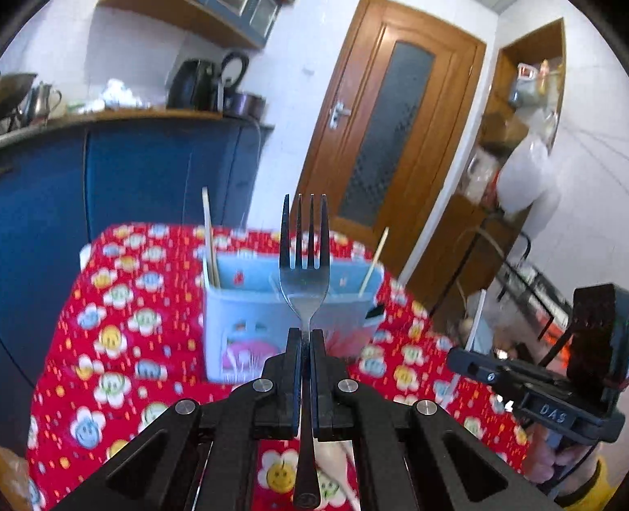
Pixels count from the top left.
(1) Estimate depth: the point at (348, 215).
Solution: About 161.8 cm
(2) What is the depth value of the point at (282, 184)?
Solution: About 160.7 cm
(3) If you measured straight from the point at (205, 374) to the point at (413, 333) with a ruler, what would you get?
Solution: About 33.1 cm
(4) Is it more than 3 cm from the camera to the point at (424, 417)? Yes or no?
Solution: Yes
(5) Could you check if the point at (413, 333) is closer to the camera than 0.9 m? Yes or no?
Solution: Yes
